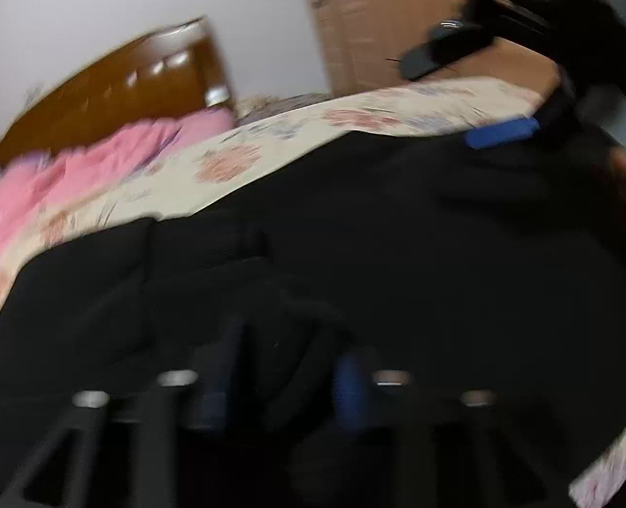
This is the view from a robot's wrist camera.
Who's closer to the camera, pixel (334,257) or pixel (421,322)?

pixel (421,322)

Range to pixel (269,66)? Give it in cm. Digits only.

150.2

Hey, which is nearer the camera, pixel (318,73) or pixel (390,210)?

pixel (390,210)

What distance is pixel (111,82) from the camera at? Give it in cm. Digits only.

119.2

